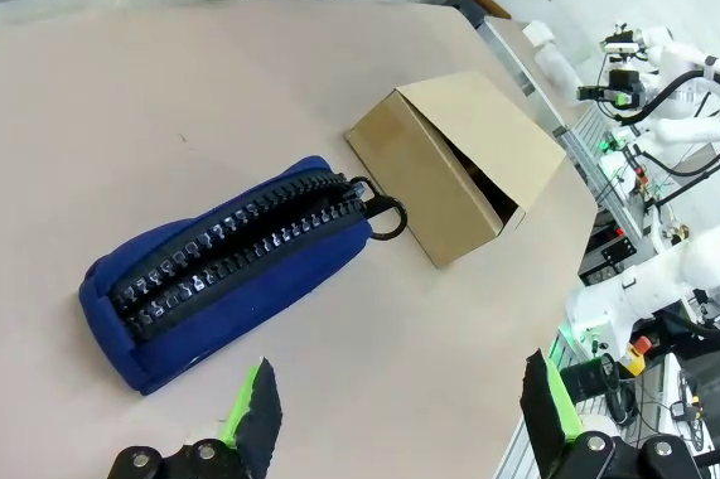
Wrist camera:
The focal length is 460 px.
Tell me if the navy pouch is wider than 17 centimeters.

No

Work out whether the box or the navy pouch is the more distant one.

box

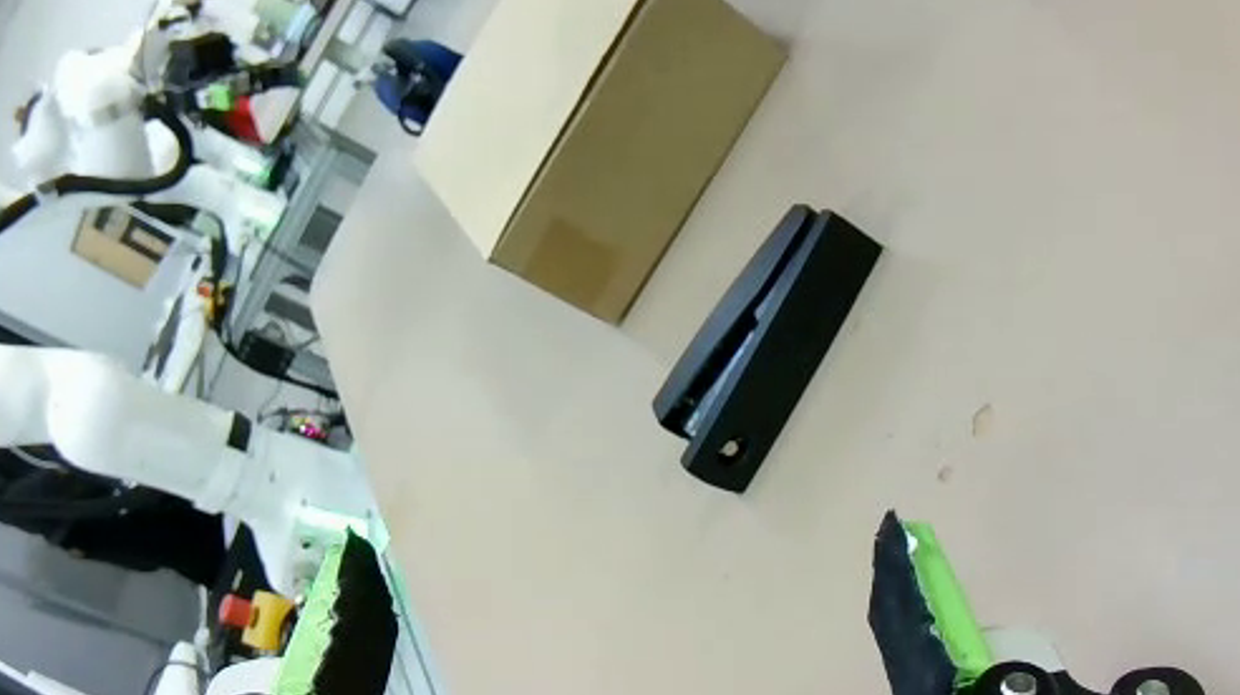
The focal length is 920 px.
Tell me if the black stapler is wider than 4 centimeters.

Yes

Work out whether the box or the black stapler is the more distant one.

box

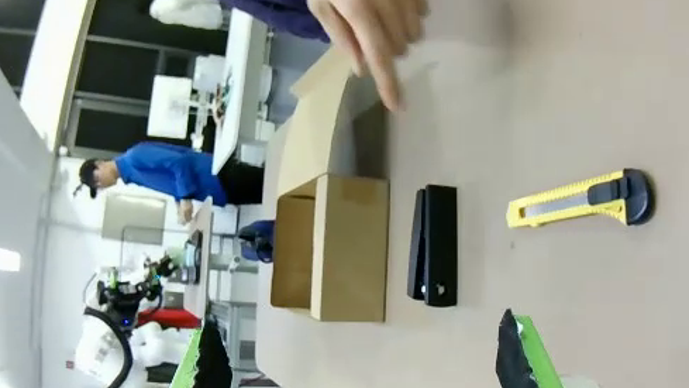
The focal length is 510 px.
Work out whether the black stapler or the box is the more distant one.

box

